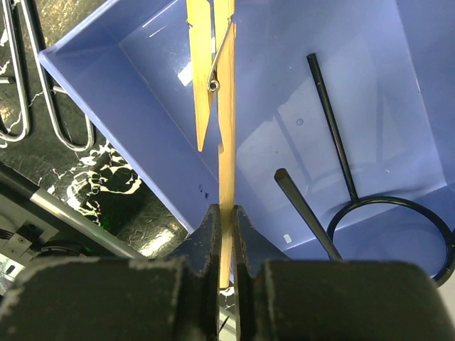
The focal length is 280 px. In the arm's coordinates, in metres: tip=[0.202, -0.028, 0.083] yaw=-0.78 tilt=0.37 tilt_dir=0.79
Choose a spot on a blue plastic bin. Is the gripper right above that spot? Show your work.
Blue plastic bin: pixel (386, 51)
Where the gripper would land: (226, 209)
Gap right in the image: about 0.104 m
Gap up in the image: about 0.072 m
Image right, in the arm's axes = (cos(yaw), sin(yaw)) = (cos(-0.78), sin(-0.78)) = (0.711, -0.703)
Image up, in the arm's axes = (-sin(yaw), cos(yaw)) = (0.703, 0.711)
Move = gap right * image right + gap up * image up = 0.104 * (0.711, -0.703) + 0.072 * (0.703, 0.711) = (0.125, -0.022) m
Target = tip + move = (0.202, -0.028) + (0.125, -0.022) = (0.327, -0.050) m
Length of the move = sqrt(0.125^2 + (-0.022)^2) = 0.127 m
Lined up (within 0.02 m)? 0.127 >= 0.02, so no
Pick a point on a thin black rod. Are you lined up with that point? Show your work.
Thin black rod: pixel (311, 58)
Where the gripper would land: (226, 209)
Gap right in the image: about 0.056 m
Gap up in the image: about 0.068 m
Image right, in the arm's axes = (cos(yaw), sin(yaw)) = (cos(-0.78), sin(-0.78)) = (0.711, -0.703)
Image up, in the arm's axes = (-sin(yaw), cos(yaw)) = (0.703, 0.711)
Move = gap right * image right + gap up * image up = 0.056 * (0.711, -0.703) + 0.068 * (0.703, 0.711) = (0.088, 0.009) m
Target = tip + move = (0.202, -0.028) + (0.088, 0.009) = (0.290, -0.019) m
Length of the move = sqrt(0.088^2 + 0.009^2) = 0.088 m
Lined up (within 0.02 m)? 0.088 >= 0.02, so no
